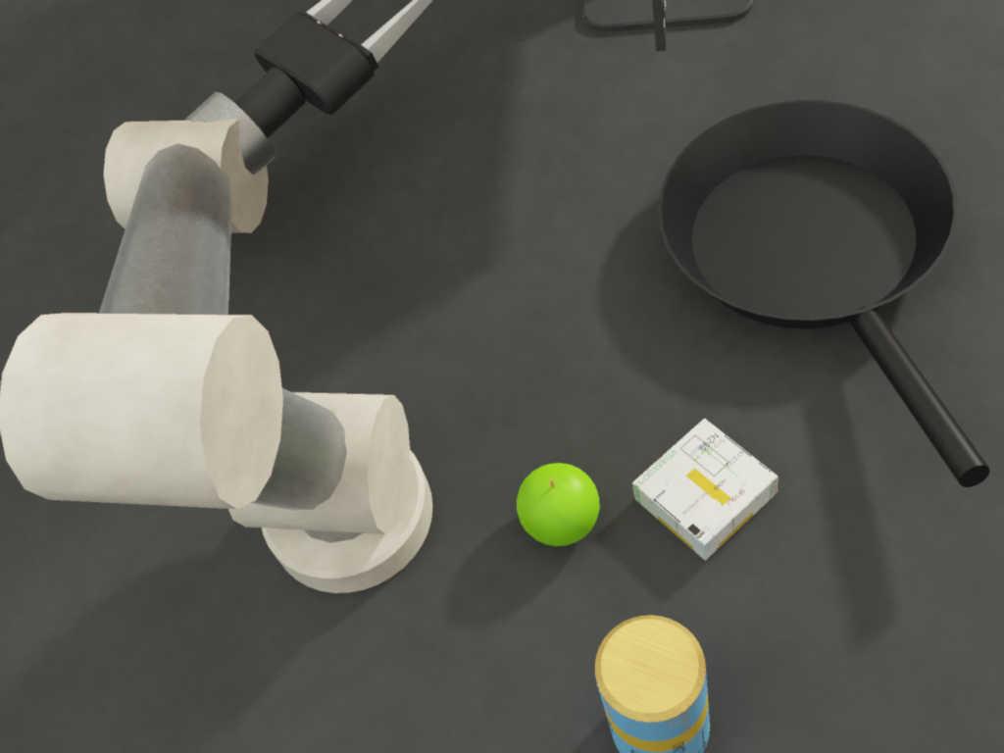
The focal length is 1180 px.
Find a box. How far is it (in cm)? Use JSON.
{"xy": [705, 488], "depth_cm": 86.8}
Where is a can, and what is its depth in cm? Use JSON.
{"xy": [654, 686], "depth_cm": 69.6}
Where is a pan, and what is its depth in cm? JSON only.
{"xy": [820, 232], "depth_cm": 100.9}
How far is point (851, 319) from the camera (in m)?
0.92
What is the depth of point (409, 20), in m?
1.07
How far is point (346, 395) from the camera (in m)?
0.85
